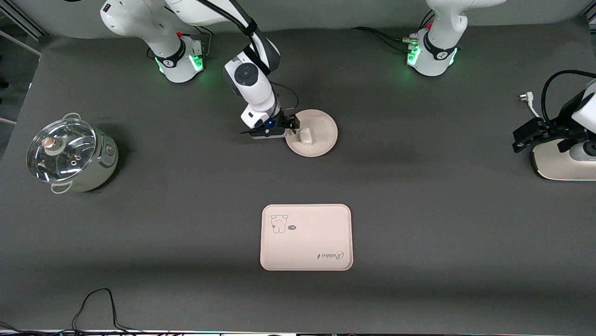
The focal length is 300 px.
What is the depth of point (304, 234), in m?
1.030
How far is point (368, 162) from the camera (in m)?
1.111
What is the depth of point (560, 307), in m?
0.916
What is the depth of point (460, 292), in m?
0.944
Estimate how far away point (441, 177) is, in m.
1.078
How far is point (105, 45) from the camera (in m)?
1.361
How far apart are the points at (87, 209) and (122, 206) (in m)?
0.129
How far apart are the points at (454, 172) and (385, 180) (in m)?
0.247
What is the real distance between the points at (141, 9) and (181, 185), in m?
0.583
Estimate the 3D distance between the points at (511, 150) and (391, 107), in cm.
44.9
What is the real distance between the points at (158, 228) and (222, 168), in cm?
30.2
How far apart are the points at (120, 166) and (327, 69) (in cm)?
88.9
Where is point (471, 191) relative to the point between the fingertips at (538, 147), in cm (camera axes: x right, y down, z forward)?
10.7, 12.3, 42.8
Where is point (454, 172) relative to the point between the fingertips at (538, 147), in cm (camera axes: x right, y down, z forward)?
6.3, 5.7, 45.8
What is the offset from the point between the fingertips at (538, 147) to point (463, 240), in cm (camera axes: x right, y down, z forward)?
4.7, 27.8, 37.4
